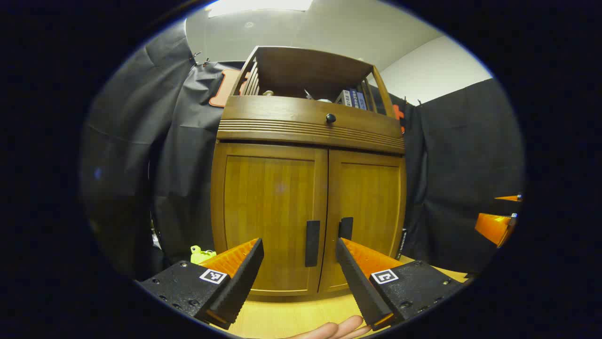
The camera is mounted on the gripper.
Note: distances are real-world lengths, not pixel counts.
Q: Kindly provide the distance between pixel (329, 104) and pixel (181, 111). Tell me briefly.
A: Around 67.3 centimeters, point to point.
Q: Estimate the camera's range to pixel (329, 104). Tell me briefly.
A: Somewhere near 36.3 centimeters.
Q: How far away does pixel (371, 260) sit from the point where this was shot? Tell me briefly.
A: Around 9.0 centimeters.
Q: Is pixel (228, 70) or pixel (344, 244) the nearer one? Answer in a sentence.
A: I'd say pixel (344, 244).
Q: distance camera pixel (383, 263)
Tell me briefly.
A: About 8.0 centimeters.
